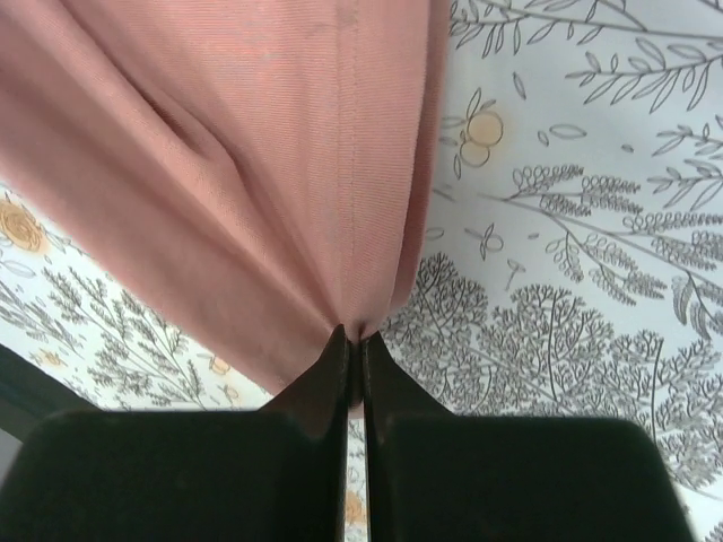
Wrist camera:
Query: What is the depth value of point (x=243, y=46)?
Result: about 0.128 m
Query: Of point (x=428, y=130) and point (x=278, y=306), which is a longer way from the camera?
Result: point (x=278, y=306)
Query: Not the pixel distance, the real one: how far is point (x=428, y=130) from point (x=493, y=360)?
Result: about 0.091 m
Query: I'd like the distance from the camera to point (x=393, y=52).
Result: about 0.113 m
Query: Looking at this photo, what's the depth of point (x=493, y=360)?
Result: about 0.169 m
